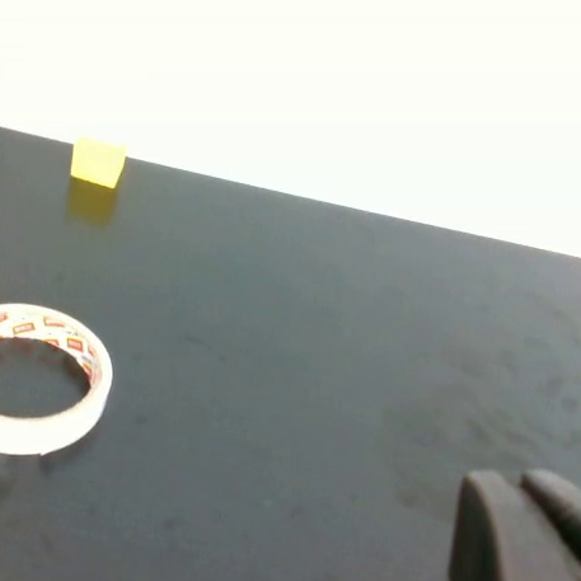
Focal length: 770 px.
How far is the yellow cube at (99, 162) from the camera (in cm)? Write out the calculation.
Actual size ≈ 3.8 cm
Endpoints: (72, 156), (122, 168)
Size in pixels = √((122 - 72)² + (168 - 156)²) = 51 px
Distance = focal length × actual size / size in pixels = 770 × 3.8 / 51 = 57.4 cm
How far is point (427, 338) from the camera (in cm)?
55.8
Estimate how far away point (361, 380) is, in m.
0.504
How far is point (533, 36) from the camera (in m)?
0.616
